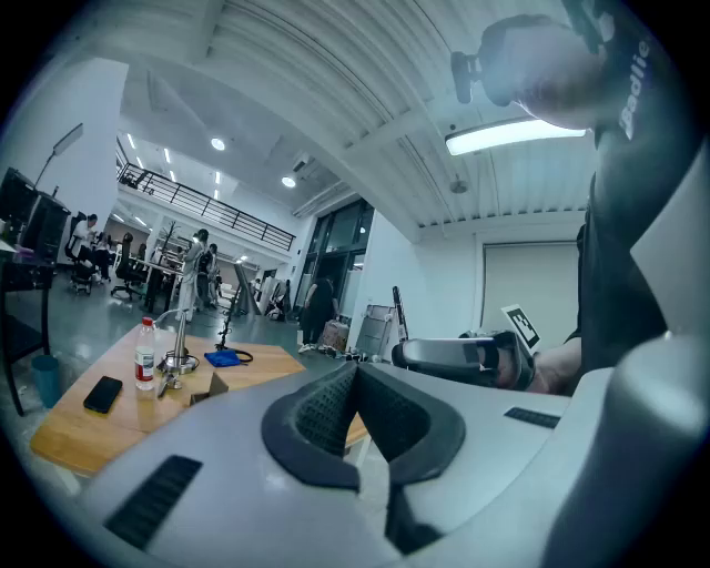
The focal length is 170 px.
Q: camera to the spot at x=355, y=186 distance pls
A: 188.8 cm
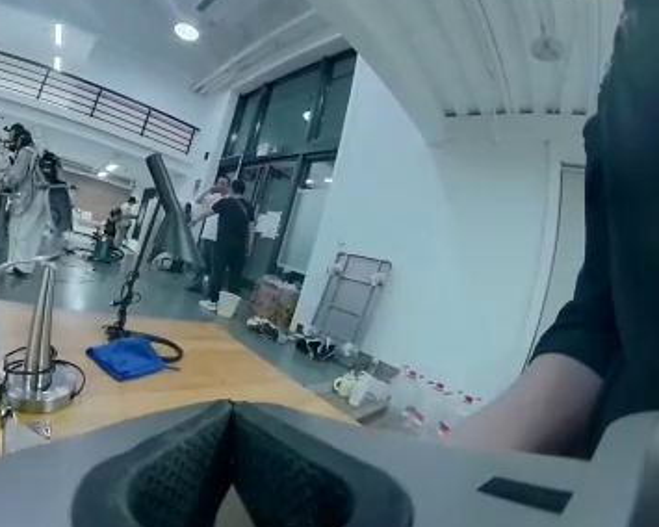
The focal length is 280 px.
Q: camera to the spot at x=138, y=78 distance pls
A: 399.1 cm
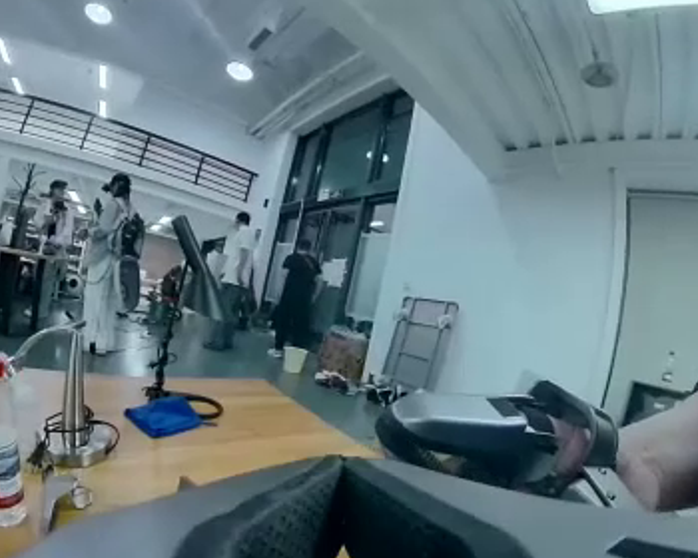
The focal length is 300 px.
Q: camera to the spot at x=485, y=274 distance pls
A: 258.9 cm
